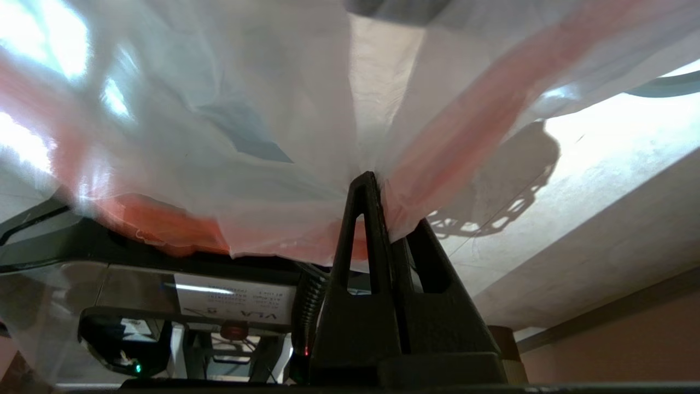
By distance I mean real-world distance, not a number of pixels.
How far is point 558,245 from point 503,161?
11.89 inches

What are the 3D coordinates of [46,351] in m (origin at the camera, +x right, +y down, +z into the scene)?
(-0.347, 0.174, 0.405)

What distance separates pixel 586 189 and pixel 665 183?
11.4 centimetres

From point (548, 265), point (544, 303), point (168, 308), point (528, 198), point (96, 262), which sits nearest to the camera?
point (96, 262)

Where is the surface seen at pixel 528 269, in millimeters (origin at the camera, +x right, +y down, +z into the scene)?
(393, 155, 780)

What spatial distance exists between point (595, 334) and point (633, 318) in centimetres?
10.6

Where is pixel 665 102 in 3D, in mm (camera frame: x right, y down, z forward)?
(380, -117, 423)

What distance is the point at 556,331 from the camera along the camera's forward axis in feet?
3.407

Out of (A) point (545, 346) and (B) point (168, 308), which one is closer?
(B) point (168, 308)

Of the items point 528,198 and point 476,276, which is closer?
point 528,198

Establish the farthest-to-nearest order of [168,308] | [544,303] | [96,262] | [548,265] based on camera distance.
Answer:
[544,303] > [548,265] > [168,308] > [96,262]

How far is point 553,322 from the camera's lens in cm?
103.9

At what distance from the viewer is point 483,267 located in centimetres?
77.3

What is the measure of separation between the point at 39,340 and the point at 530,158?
64.0cm

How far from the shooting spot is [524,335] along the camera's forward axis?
111.8cm

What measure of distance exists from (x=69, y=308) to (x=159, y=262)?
4.93 inches

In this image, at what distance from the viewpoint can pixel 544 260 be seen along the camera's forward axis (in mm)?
744

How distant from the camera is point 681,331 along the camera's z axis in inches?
30.94

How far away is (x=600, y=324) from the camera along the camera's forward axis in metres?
0.935

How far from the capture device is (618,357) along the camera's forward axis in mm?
883

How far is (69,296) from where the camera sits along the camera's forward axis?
0.280 metres

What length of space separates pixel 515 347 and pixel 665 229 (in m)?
0.576

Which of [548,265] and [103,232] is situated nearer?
[103,232]
